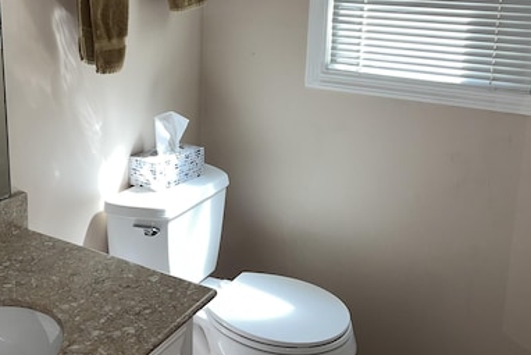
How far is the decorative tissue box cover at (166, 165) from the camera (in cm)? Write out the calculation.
Edge pixels: (127, 176), (204, 162)
Real size ≈ 25.0 cm
Size in pixels = √((204 - 127)² + (176 - 162)²) = 78 px
Focal length ≈ 660 px
Distance = focal length · real size / size in pixels = 660 · 25.0 / 78 = 211.5 cm
